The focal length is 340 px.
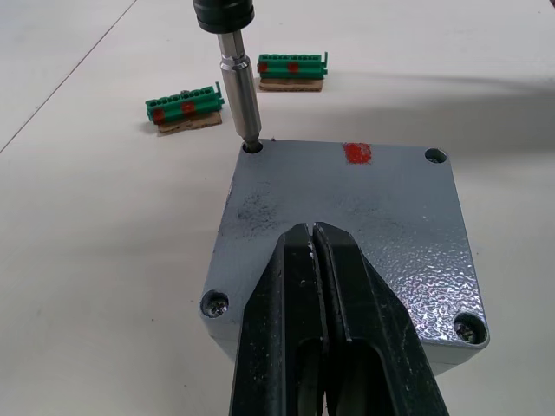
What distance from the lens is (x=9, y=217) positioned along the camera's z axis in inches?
7.36

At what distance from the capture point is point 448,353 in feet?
0.29

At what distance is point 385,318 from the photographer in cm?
6.5

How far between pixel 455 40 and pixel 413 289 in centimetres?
26.9

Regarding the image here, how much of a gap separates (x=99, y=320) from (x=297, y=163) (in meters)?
0.11

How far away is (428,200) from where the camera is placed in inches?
4.35

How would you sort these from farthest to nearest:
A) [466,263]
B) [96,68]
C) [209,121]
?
1. [96,68]
2. [209,121]
3. [466,263]

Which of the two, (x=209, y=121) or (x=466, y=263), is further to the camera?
(x=209, y=121)

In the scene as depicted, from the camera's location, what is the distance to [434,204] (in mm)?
110

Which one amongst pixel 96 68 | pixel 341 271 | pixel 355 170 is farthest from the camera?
pixel 96 68

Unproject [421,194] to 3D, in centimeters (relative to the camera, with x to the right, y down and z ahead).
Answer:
(4.7, -0.4, 11.2)

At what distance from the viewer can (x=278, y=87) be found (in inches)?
9.58

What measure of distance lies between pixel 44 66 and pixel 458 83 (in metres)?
0.33

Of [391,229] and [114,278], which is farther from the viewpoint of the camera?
[114,278]

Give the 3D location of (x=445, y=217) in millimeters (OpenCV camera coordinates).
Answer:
(52, 3, 106)

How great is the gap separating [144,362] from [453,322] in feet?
0.38

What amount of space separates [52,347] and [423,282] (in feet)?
0.49

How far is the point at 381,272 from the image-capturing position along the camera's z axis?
9.6cm

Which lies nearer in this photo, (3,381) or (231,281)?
(231,281)

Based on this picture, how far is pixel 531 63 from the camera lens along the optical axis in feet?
0.84

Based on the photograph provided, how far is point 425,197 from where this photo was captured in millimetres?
111

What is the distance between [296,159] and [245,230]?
0.03 meters

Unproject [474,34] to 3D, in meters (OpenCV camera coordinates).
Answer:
(0.166, -0.146, 0.284)
